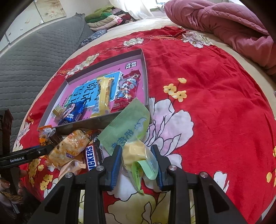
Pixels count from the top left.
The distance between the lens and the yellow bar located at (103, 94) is seventeen centimetres.
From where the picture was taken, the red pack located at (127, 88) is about sixteen centimetres away.
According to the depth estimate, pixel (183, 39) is twenty-nine centimetres from the camera.
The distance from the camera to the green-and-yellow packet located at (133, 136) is twelve centimetres.
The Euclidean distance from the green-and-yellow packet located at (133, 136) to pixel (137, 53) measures twenty-five centimetres.
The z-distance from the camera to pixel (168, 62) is twenty-one centimetres.
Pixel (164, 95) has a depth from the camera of seventeen centimetres.
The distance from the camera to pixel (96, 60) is thirty-six centimetres.
